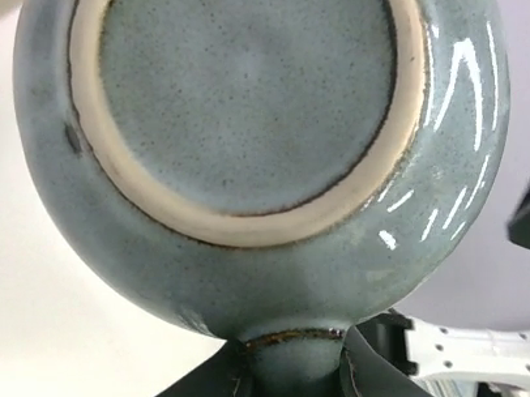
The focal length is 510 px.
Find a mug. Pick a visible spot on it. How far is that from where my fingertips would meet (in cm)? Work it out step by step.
Where the fingertips would meet: at (297, 322), depth ≈ 14.9 cm
Mug: at (263, 126), depth ≈ 8.7 cm
Forward = object depth - fingertip depth = 8.7 - 14.9 = -6.2 cm
Right of the fingertips ≈ -0.6 cm
Down from the fingertips ≈ -4.1 cm
Straight-line distance = sqrt(forward^2 + right^2 + down^2) = sqrt((-6.2)^2 + (-0.6)^2 + (-4.1)^2) = 7.5 cm
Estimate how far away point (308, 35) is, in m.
0.084
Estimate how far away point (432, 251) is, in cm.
9.9
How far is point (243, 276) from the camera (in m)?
0.093
